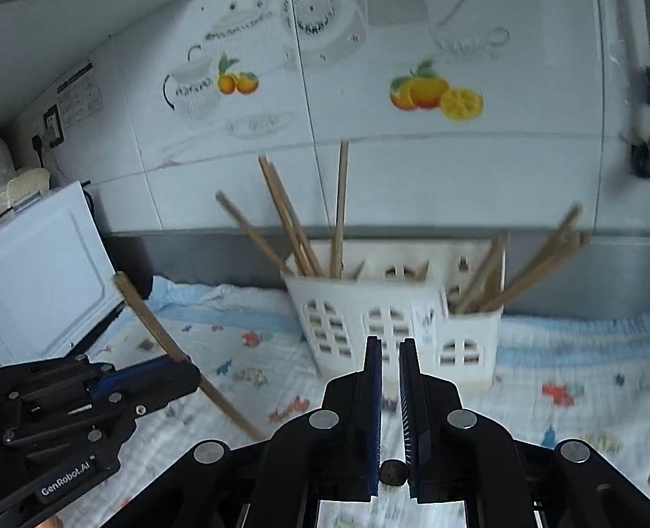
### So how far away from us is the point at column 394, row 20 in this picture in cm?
32.0

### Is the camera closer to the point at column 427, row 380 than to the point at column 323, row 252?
Yes

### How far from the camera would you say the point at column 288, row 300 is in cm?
51.1

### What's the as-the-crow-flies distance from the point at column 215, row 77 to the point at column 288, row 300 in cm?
32.0

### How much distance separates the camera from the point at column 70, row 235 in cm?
52.9

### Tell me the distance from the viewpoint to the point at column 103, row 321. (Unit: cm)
60.6

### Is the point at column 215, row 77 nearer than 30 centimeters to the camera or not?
No

